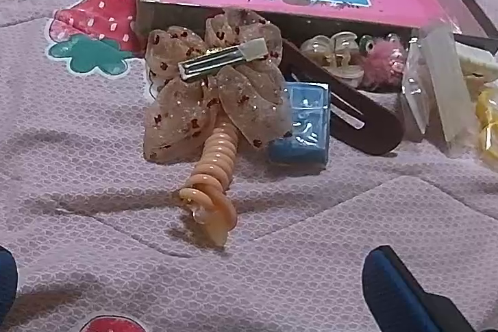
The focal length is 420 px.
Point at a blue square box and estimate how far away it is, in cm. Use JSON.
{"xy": [310, 100], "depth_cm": 22.5}
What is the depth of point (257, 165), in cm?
22.7
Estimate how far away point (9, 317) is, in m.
0.163
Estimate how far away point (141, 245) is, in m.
0.192
